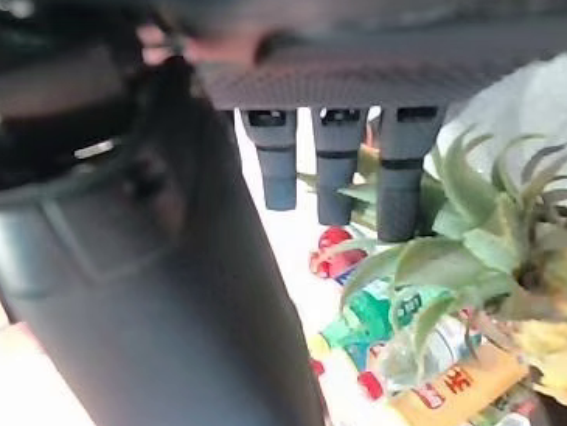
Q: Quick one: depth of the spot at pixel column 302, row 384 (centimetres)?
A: approx. 7.5 centimetres
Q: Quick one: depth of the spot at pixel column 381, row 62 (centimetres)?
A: approx. 5.8 centimetres
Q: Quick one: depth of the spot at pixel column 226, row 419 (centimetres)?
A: approx. 6.6 centimetres
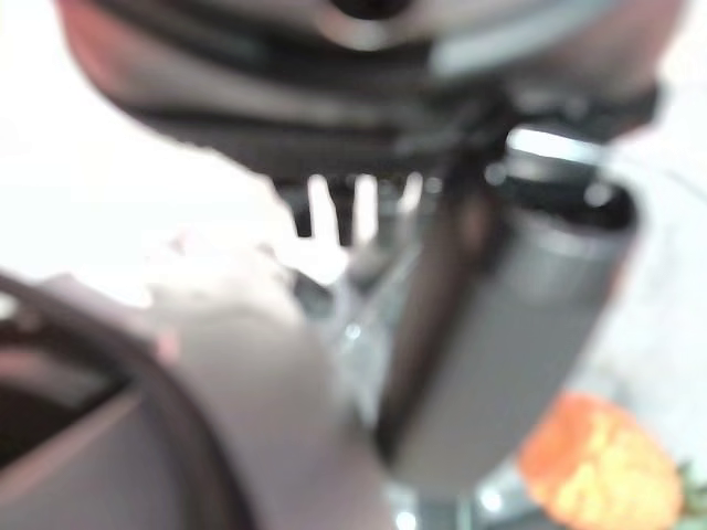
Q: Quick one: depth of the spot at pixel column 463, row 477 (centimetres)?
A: approx. 8.0 centimetres
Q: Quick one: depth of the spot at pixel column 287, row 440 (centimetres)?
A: approx. 7.3 centimetres
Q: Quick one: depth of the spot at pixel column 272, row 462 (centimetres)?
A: approx. 7.1 centimetres
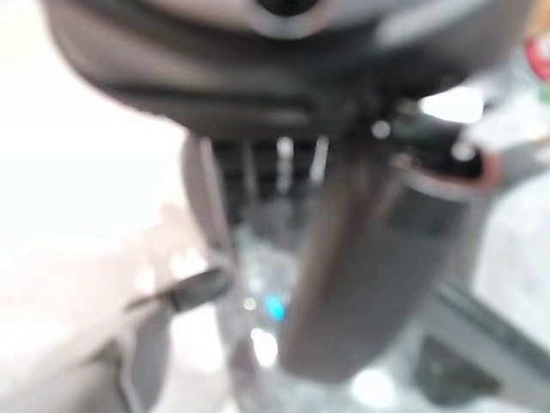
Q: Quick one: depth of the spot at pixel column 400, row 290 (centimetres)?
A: approx. 6.3 centimetres
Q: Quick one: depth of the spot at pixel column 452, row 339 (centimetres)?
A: approx. 18.5 centimetres
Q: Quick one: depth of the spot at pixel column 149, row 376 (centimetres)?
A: approx. 10.4 centimetres
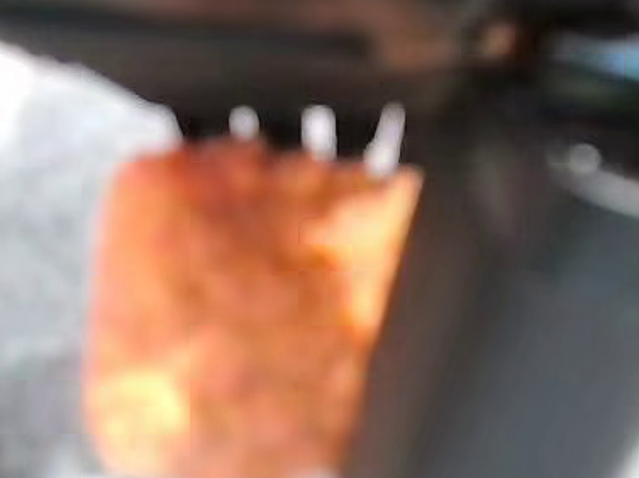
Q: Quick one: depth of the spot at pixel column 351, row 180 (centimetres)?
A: approx. 10.5 centimetres
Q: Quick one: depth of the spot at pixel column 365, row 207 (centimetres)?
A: approx. 10.4 centimetres
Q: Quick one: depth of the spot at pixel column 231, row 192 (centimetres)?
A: approx. 10.0 centimetres
